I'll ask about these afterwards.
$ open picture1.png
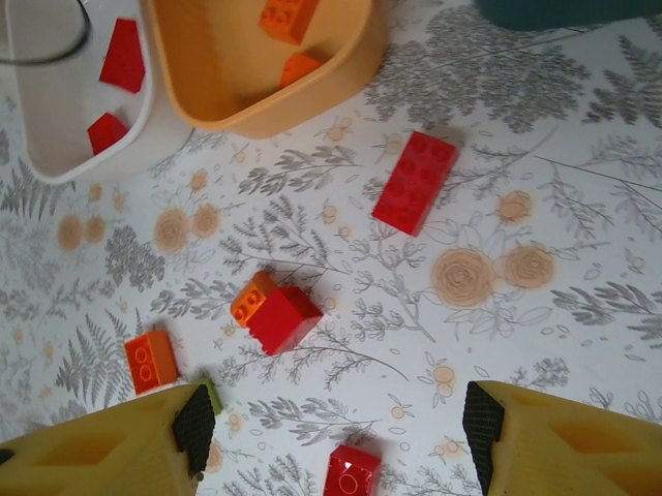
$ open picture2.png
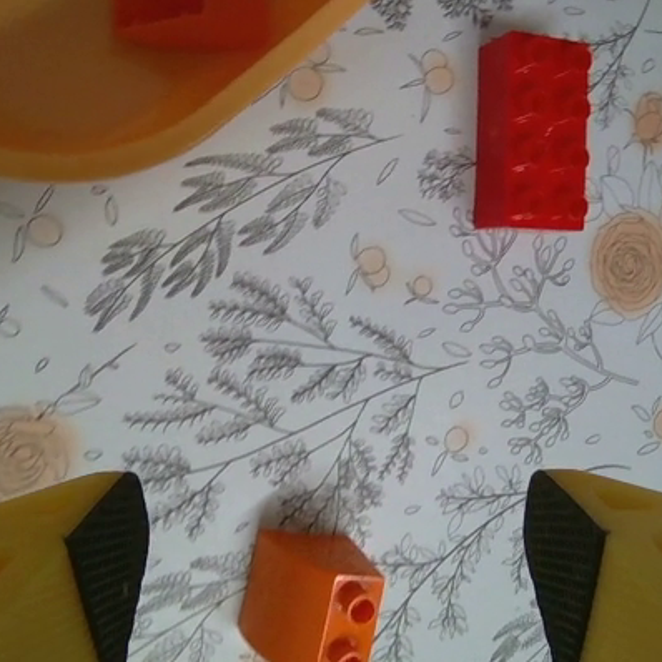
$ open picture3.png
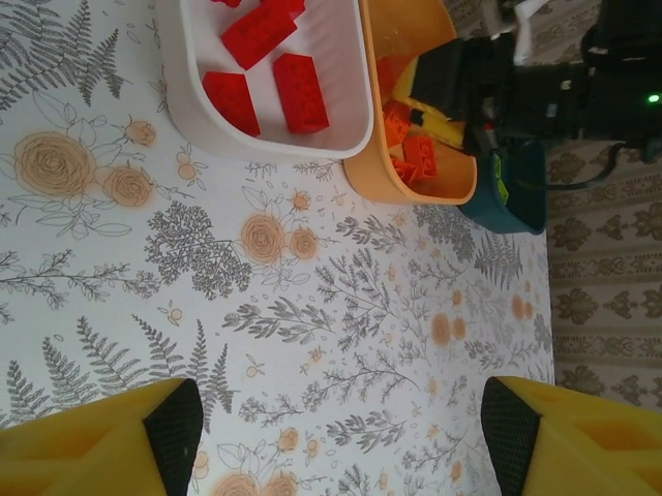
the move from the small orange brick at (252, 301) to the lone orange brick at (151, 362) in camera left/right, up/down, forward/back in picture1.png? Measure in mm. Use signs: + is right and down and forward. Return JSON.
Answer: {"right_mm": -99, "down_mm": 61, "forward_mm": 53}
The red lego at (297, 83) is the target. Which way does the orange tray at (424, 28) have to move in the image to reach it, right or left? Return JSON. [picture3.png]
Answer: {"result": "left"}
